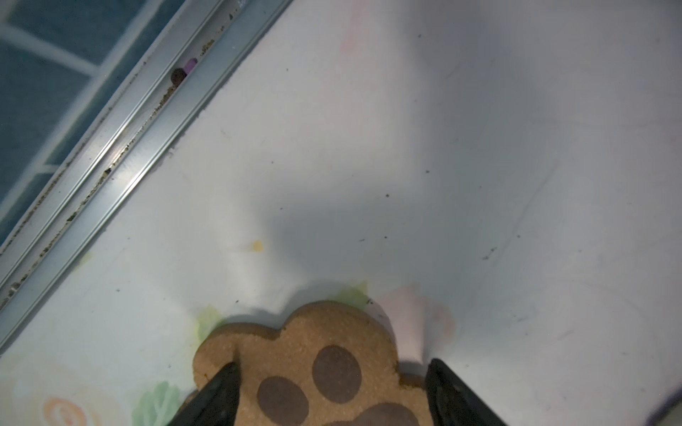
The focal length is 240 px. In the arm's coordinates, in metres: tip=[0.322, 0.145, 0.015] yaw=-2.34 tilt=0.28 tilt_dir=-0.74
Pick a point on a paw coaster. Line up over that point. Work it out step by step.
Paw coaster: at (313, 365)
Spot straight below the gripper: (331, 356)
Gap right in the picture ~ -0.007 m
Gap up in the picture ~ -0.004 m
Picture right, in the arm's axes = (cos(yaw), sin(yaw)) = (cos(-2.34), sin(-2.34)) = (-0.696, -0.718)
Picture up, in the arm's axes = (-sin(yaw), cos(yaw)) = (0.718, -0.696)
Move = gap right * picture right + gap up * picture up = -0.007 * (-0.696, -0.718) + (-0.004) * (0.718, -0.696) = (0.002, 0.008) m
New position = tip + move = (0.322, 0.145) + (0.002, 0.008) = (0.324, 0.153) m
Length of the move = sqrt(0.002**2 + 0.008**2) = 0.008 m
Lined up before moving (within 0.02 m)? 0.008 < 0.02, so yes
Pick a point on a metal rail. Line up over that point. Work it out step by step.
Metal rail: at (110, 154)
Spot straight below the gripper: (331, 356)
Gap right in the picture ~ -0.084 m
Gap up in the picture ~ 0.077 m
Picture right, in the arm's axes = (cos(yaw), sin(yaw)) = (cos(-2.34), sin(-2.34)) = (-0.696, -0.718)
Picture up, in the arm's axes = (-sin(yaw), cos(yaw)) = (0.718, -0.696)
Move = gap right * picture right + gap up * picture up = -0.084 * (-0.696, -0.718) + 0.077 * (0.718, -0.696) = (0.114, 0.007) m
New position = tip + move = (0.322, 0.145) + (0.114, 0.007) = (0.436, 0.152) m
Length of the move = sqrt(0.114**2 + 0.007**2) = 0.114 m
Lined up before moving (within 0.02 m)? 0.114 >= 0.02, so no
